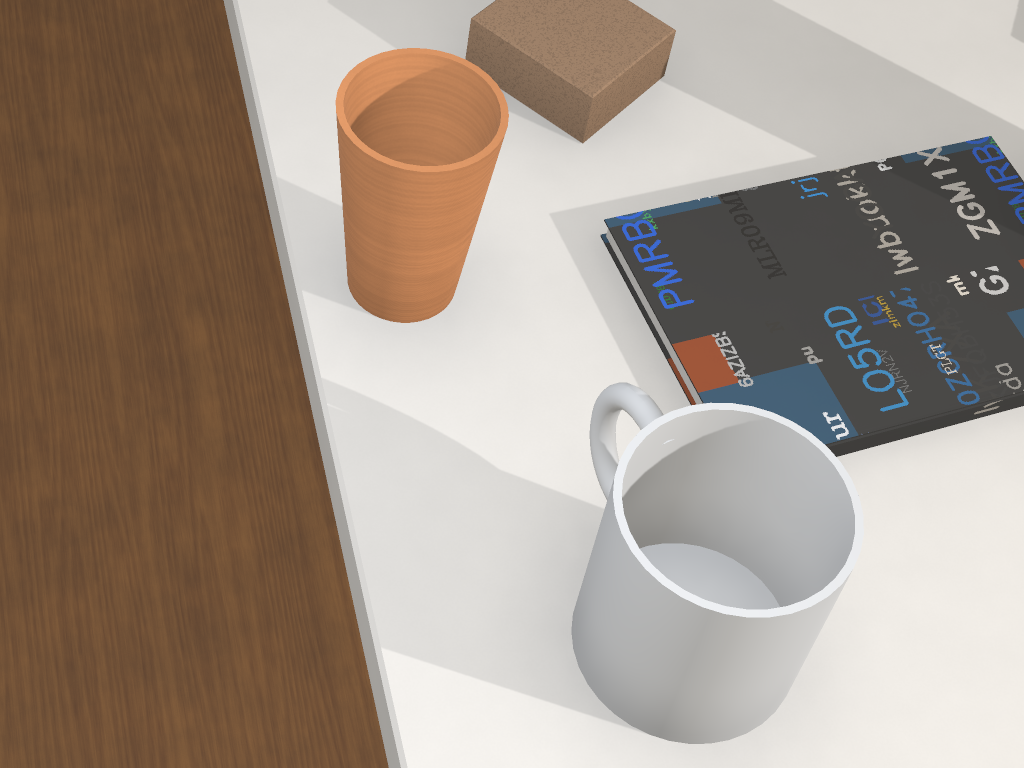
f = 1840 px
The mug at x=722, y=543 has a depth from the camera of 28 inches.
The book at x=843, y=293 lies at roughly 31 inches from the camera.
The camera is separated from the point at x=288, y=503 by 68 inches.
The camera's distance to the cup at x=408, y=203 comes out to 27 inches.
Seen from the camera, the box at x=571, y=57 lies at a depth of 33 inches.
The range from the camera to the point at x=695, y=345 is 30 inches.
